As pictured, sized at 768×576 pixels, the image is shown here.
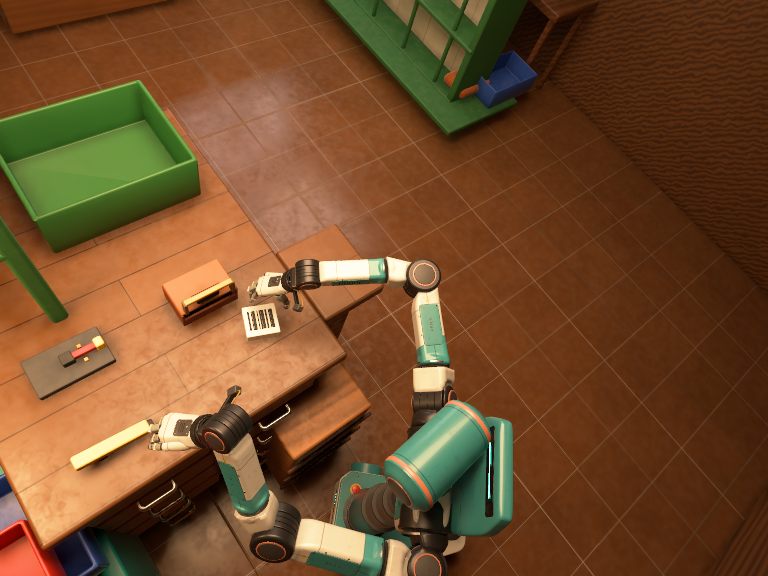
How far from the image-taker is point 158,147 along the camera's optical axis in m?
1.803

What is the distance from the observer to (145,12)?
3.413 meters

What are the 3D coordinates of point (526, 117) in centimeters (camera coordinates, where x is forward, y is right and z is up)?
(381.7, 104.5, 125.0)

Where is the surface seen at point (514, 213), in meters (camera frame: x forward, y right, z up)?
(3.355, 0.841, 0.480)

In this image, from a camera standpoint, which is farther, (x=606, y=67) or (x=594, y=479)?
(x=606, y=67)

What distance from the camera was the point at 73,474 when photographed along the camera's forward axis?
1.314m

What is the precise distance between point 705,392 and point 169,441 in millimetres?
3081

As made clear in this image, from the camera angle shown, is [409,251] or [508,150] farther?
[508,150]

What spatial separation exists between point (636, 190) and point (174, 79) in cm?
319.8

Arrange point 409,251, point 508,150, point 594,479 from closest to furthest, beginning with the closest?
1. point 594,479
2. point 409,251
3. point 508,150

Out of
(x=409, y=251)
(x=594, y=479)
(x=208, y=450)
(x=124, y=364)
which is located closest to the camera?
(x=124, y=364)

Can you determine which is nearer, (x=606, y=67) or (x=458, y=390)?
(x=458, y=390)

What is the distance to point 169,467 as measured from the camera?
1.373 metres

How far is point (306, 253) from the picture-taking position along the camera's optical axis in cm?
176.4

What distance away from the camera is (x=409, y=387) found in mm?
2644

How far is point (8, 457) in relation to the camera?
1.298m

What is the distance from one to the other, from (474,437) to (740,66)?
10.404ft

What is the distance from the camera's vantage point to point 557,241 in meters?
3.331

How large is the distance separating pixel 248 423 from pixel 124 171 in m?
1.145

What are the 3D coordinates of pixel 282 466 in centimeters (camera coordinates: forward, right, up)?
(194.4, -37.9, -66.7)

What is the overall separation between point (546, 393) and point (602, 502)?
58.5 centimetres

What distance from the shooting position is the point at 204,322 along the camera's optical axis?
1.572 metres

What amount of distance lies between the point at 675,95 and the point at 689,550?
2725mm
